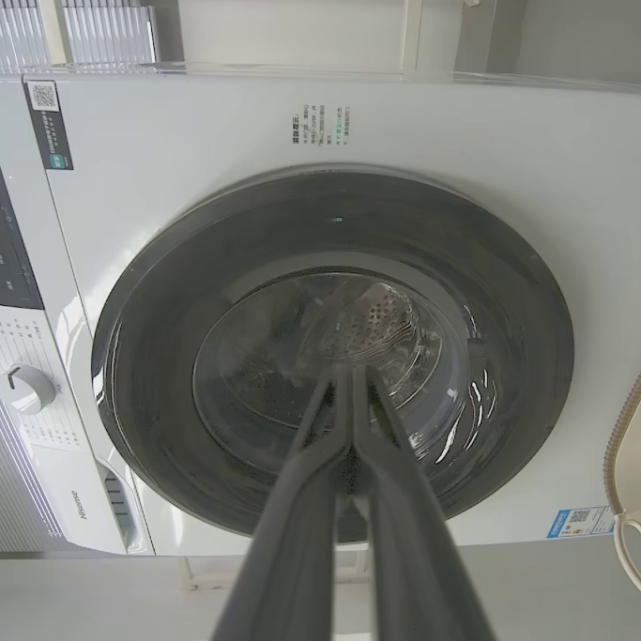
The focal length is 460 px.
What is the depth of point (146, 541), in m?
0.643
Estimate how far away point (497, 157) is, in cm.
39.6
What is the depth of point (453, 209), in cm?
36.8
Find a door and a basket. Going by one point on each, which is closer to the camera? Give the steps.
Door: at (509, 275), depth ≈ 40.6 cm
Basket: at (640, 454), depth ≈ 53.2 cm
Compare the depths: 40.6 < 53.2
Closer to the camera: door
